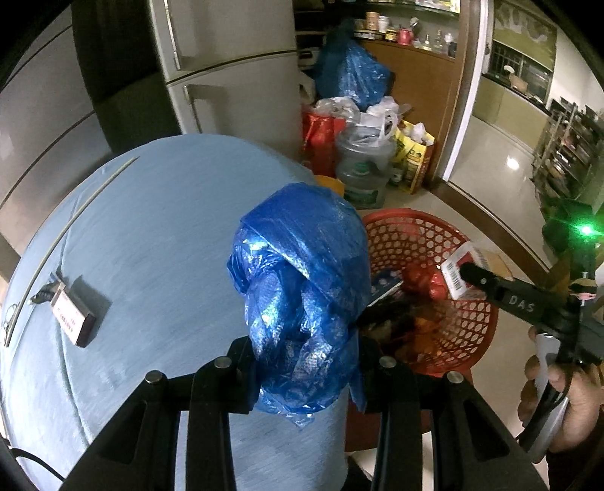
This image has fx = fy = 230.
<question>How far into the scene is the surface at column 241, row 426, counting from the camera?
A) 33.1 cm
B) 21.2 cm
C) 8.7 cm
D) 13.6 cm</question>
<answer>D</answer>
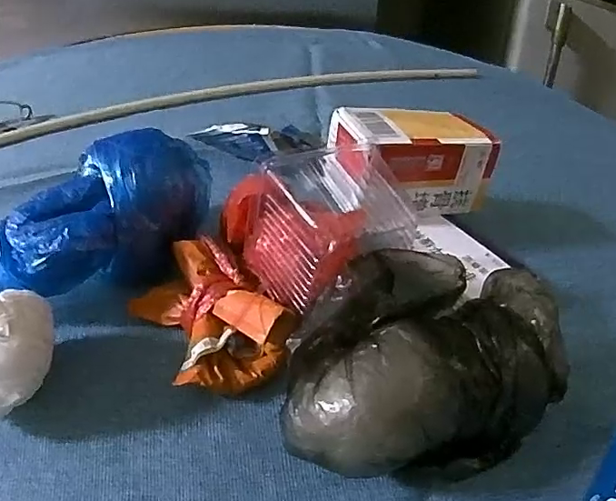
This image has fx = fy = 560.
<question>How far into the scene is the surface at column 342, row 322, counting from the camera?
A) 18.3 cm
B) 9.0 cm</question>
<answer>A</answer>
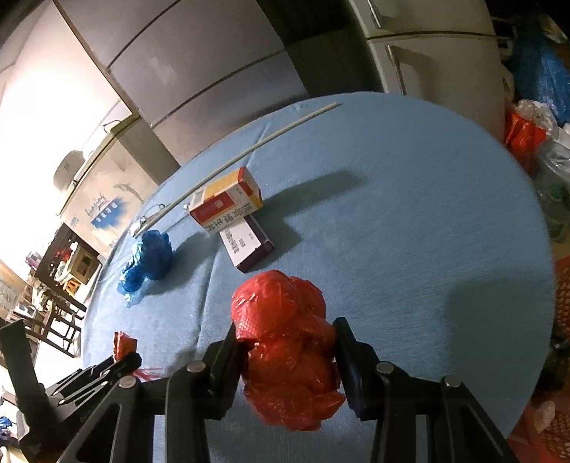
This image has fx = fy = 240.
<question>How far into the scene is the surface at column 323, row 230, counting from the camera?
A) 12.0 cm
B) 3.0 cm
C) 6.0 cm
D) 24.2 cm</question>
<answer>D</answer>
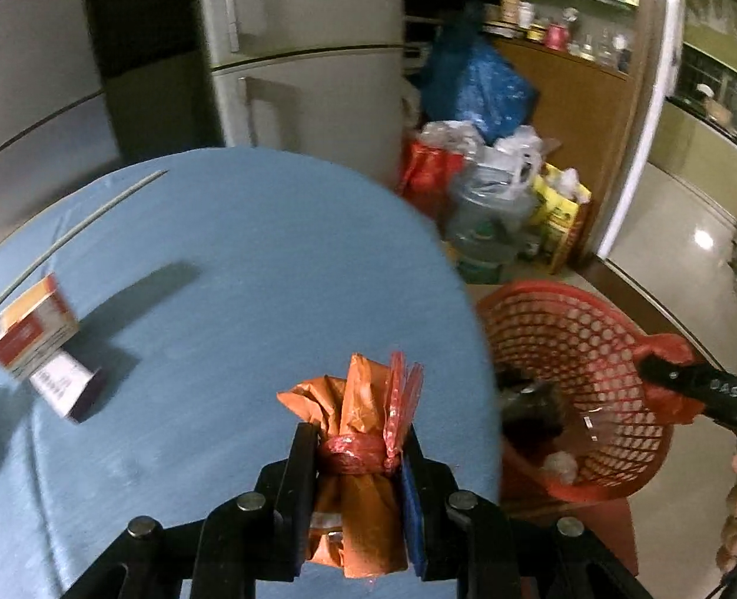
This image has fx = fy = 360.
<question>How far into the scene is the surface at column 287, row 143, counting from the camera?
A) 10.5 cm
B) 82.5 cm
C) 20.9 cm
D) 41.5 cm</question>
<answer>B</answer>
